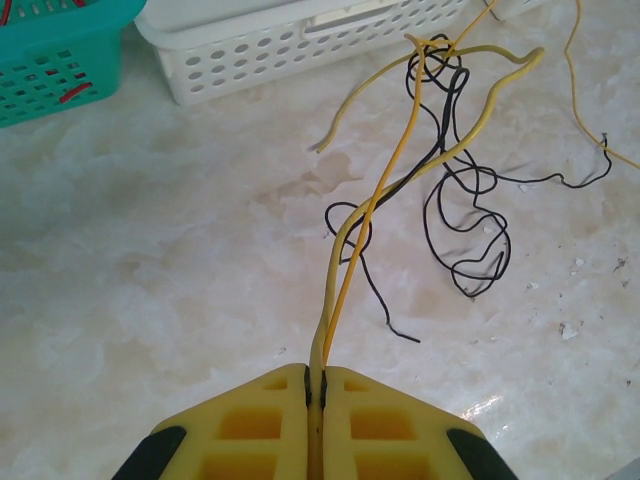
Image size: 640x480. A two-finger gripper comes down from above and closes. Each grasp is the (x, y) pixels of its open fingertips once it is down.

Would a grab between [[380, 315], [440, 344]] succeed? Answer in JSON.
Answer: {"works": false, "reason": "misses"}

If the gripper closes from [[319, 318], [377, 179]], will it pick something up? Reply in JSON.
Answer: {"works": true}

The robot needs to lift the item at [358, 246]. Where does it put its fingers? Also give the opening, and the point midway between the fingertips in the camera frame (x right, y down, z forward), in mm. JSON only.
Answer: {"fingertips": [[325, 235], [376, 255]], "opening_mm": 30, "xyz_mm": [20, 1, 213]}

